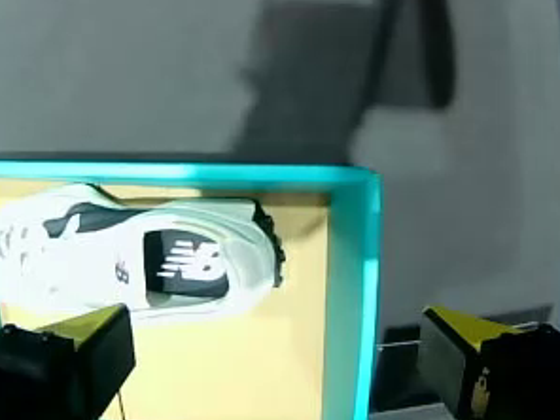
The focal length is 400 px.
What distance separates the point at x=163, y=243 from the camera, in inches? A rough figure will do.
12 inches.
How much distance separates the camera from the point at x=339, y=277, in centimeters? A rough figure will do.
31 centimeters.
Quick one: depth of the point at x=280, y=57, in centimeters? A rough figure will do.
35 centimeters.
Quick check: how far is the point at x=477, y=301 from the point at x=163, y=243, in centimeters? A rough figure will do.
32 centimeters.
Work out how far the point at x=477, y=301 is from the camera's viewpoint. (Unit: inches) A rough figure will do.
15 inches.
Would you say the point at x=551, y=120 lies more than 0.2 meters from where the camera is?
Yes.
